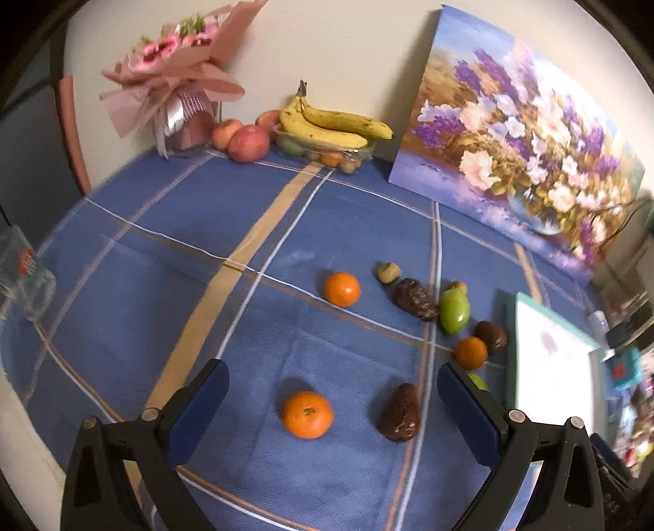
Input: open gripper how much for the orange at (x=341, y=286), in m?
Output: 0.035 metres
Input: I need the actual distance from the orange at (x=341, y=286) to the flower painting at (x=505, y=141), not the on-screen one. I need it in m.
Output: 0.395 metres
Input: Checking: how far is the flower painting from my camera right now, in m?
Output: 0.303 metres
